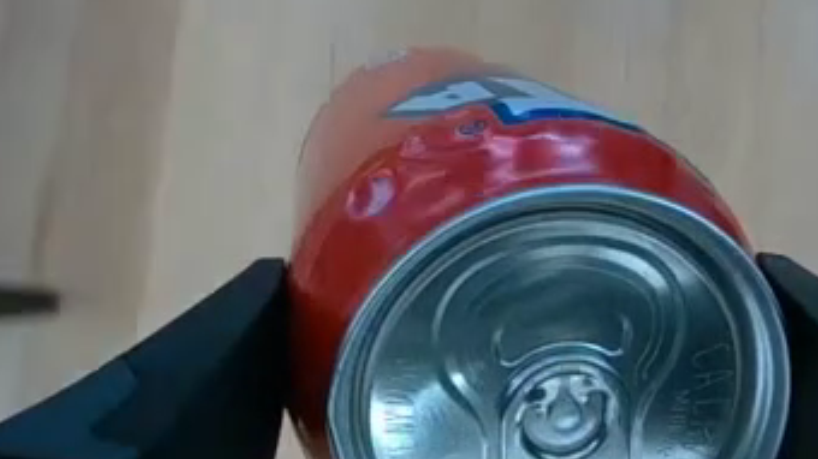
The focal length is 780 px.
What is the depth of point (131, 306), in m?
0.345
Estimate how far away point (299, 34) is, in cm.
36.9
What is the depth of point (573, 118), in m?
0.089
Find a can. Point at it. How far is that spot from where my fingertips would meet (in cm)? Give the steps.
Where the fingertips would meet: pixel (486, 293), depth ~ 11.0 cm
Can: pixel (542, 380), depth ~ 8.5 cm
Forward = object depth - fingertip depth = 8.5 - 11.0 = -2.5 cm
Right of the fingertips ~ 0.4 cm
Down from the fingertips ~ 0.5 cm
Distance = sqrt(forward**2 + right**2 + down**2) = sqrt((-2.5)**2 + 0.4**2 + 0.5**2) = 2.6 cm
